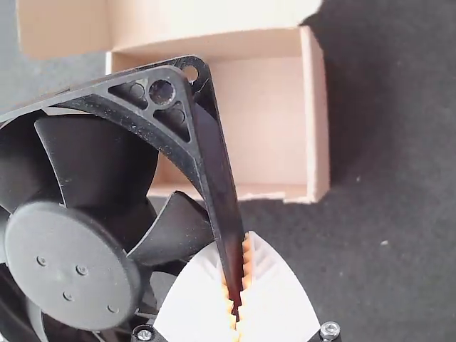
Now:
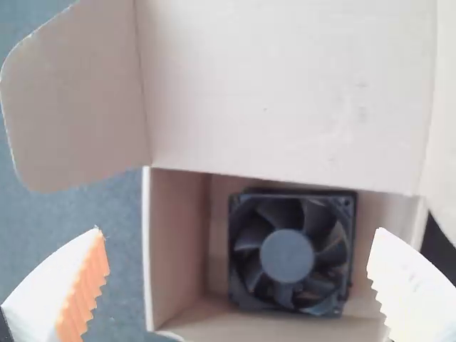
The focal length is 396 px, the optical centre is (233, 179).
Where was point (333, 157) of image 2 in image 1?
[234, 14]
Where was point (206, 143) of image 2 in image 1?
[151, 23]
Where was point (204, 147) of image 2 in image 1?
[150, 26]
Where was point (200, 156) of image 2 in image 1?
[147, 33]
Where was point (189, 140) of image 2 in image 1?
[140, 24]
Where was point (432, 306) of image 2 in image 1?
[263, 0]
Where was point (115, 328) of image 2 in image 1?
hidden
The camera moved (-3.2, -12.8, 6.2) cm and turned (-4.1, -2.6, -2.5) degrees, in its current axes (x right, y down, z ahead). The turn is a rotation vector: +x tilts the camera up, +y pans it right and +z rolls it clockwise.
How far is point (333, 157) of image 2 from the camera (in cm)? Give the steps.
Same point in image 1: (234, 14)
Lens distortion: too large to triangulate
Estimated depth: about 19.3 cm
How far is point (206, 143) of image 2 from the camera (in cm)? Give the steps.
Same point in image 1: (151, 23)
Lens distortion: too large to triangulate
Estimated depth: about 21.7 cm
